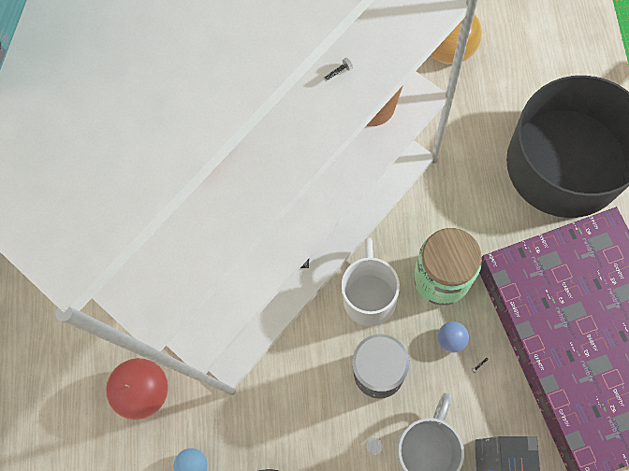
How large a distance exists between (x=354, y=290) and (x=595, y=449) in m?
0.35

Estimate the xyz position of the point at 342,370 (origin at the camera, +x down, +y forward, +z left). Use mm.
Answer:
(179, 944, -37)

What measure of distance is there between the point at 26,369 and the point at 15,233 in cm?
60.7

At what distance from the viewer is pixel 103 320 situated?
3.235 ft

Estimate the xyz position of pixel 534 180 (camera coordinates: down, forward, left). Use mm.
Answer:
(-71, 926, -286)

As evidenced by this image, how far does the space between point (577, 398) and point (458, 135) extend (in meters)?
0.40

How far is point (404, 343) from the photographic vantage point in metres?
0.95

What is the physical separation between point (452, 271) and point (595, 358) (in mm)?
209

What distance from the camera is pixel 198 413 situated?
0.94 metres

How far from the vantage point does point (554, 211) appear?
97.1cm

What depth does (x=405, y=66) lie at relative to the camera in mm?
651

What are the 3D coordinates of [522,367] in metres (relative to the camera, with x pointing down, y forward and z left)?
(0.171, 0.922, -0.269)

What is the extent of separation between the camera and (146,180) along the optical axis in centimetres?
43.9

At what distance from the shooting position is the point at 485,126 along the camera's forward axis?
103.2cm

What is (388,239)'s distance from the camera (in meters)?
0.99

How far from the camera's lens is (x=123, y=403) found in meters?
0.88

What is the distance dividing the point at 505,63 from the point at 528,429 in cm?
52.6
